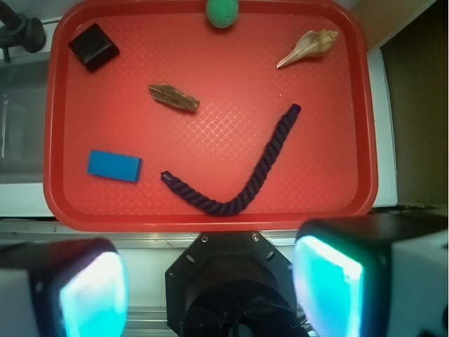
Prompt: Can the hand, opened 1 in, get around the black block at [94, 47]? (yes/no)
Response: no

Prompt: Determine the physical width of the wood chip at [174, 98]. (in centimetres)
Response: Something like 2.4 cm.

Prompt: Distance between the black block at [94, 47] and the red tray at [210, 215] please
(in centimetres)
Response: Estimated: 26.3 cm.

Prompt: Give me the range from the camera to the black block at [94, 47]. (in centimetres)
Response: Around 28.6 cm.

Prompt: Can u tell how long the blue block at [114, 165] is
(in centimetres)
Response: 6.5 cm or so.

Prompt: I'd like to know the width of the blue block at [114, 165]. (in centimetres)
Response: Probably around 3.2 cm.

